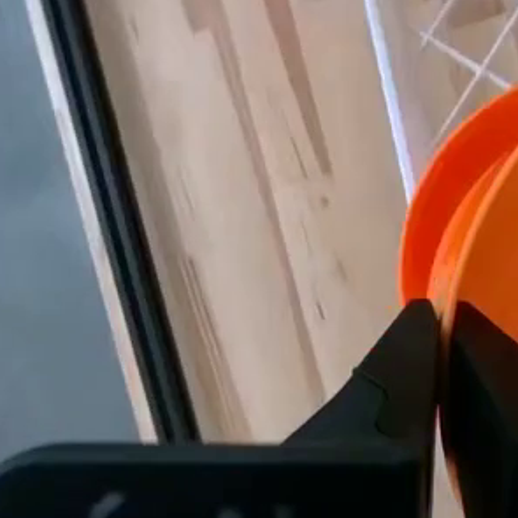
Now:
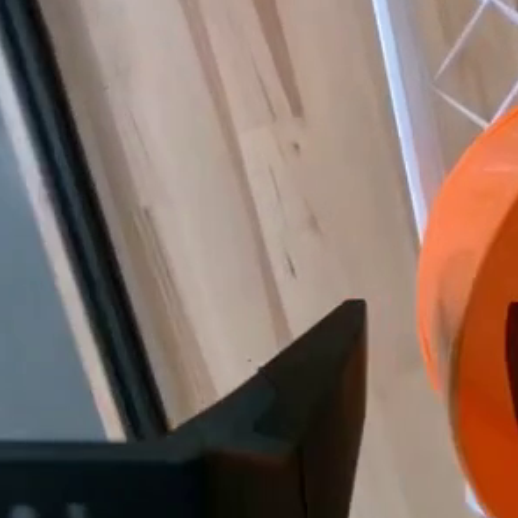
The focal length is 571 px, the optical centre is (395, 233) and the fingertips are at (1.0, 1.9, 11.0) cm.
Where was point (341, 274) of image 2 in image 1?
[366, 319]
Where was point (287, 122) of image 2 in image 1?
[316, 179]
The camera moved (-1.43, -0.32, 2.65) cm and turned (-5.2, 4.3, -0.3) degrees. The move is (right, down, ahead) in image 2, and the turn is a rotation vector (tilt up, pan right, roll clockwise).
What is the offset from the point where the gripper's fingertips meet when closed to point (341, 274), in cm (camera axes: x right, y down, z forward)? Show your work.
In image 1: (366, 319)
Lens distortion: small
With the camera's turn undone = (366, 319) rotated by (5.2, -4.3, 0.3) degrees = (323, 267)
Shift in x = 323 − 341 = -18 px
Pixels from centre = 323 − 395 = -72 px
Depth = (focal length × move right − pixels from centre × move ahead) / shift = (571 × (-1.43) − (-72) × 2.65) / (-18) = (-816.53 − (-190.8)) / (-18) = -625.73 / (-18) = 34.8 cm
Right of the camera = (x − centre x) × depth / focal length = (341 − 395) × 34.8 / 571 = -3.3 cm
Down from the camera = (y − centre y) × depth / focal length = (274 − 233) × 34.8 / 571 = 2.5 cm
Offset = (right, down, depth) − fingertips = (-3.3, 2.5, 34.8) − (1.0, 1.9, 11.0) = (-4.3, 0.6, 23.8) cm
Between the fingers? no
